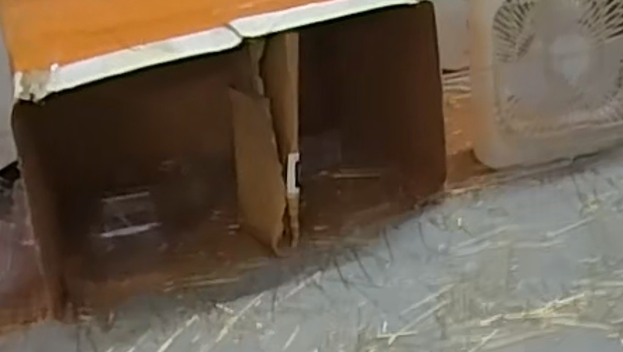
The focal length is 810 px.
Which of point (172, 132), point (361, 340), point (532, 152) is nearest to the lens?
point (361, 340)

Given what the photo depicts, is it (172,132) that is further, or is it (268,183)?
(172,132)

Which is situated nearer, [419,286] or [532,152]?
[419,286]

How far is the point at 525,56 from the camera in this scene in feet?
2.754

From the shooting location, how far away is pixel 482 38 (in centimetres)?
78.0

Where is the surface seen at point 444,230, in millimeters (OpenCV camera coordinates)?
(118, 49, 710)

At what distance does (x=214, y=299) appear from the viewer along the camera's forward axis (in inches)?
26.38

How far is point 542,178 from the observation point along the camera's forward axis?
77.8 centimetres

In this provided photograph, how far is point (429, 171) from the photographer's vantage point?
77.2 centimetres

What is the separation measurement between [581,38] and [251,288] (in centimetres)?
43.5

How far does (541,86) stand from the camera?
0.847 meters

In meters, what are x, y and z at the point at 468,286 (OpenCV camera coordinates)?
(0.124, 0.088, 0.631)

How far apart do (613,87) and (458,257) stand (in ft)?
0.997

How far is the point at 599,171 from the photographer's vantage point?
77.9cm

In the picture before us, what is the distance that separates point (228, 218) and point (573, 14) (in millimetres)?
409

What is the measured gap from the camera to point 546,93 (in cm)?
84.7

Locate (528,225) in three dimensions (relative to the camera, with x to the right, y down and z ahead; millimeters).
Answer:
(192, 43, 701)

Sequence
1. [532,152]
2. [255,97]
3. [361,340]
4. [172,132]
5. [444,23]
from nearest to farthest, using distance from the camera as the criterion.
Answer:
1. [361,340]
2. [255,97]
3. [532,152]
4. [172,132]
5. [444,23]

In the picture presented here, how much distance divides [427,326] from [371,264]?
100 millimetres

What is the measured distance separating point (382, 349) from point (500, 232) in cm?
18.1

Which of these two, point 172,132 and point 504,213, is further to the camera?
point 172,132

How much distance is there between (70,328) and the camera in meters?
0.654

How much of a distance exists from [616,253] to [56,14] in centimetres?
50.1
